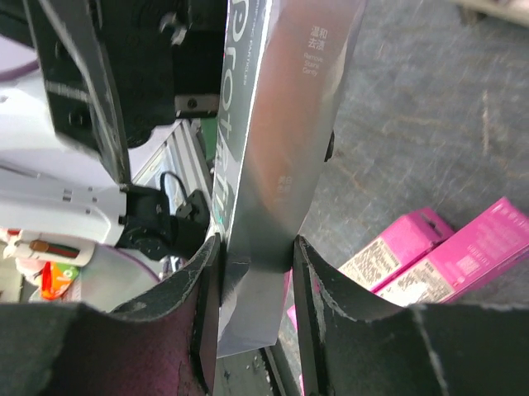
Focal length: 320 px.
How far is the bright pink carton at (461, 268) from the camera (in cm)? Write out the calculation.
Actual size ≈ 4.2 cm
Opposite edges: (443, 243), (476, 288)
Size in pixels = sqrt((476 - 443)^2 + (288 - 243)^2) = 56 px
Distance from the camera = focal length * actual size / size in pixels = 320 * 4.2 / 56 = 24.0 cm
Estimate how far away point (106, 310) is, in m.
0.67
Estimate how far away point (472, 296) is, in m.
0.27
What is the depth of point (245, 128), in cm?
12.0
